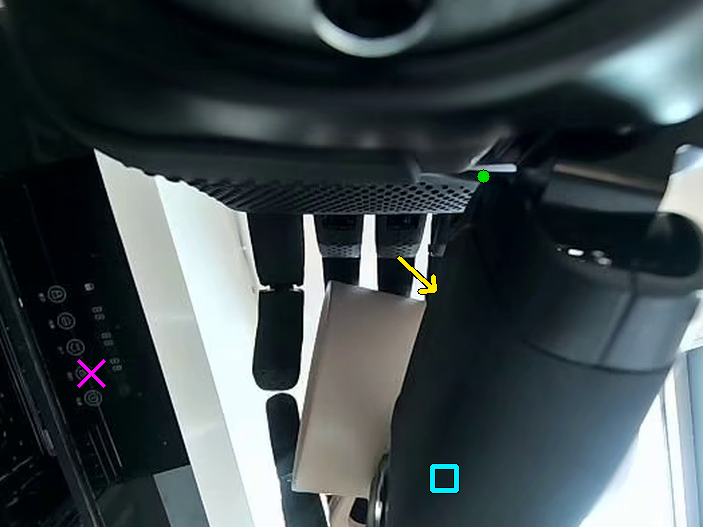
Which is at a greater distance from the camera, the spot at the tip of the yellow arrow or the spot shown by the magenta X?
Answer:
the spot shown by the magenta X
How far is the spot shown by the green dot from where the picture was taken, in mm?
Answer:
approx. 67 mm
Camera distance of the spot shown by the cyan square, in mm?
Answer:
approx. 74 mm
